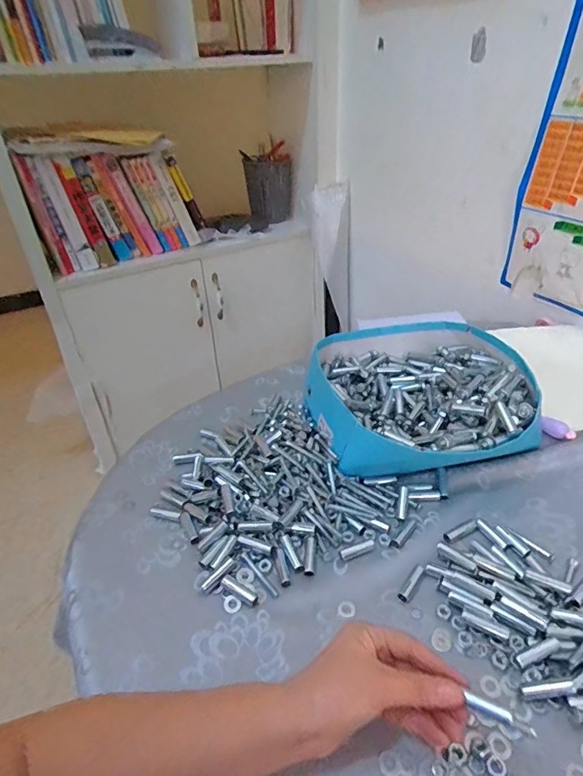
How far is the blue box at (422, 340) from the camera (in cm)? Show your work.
Edge pixels: (308, 411), (538, 384)
Real size ≈ 31.9 cm
Size in pixels = sqrt((538 - 308)^2 + (411 - 384)^2) = 232 px
Focal length ≈ 450 px
Distance = focal length * real size / size in pixels = 450 * 31.9 / 232 = 61.9 cm
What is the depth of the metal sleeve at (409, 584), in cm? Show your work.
Edge pixels: (423, 566), (401, 602)
Real size ≈ 4.1 cm
Size in pixels = sqrt((423 - 401)^2 + (602 - 566)^2) = 42 px
Distance = focal length * real size / size in pixels = 450 * 4.1 / 42 = 43.9 cm
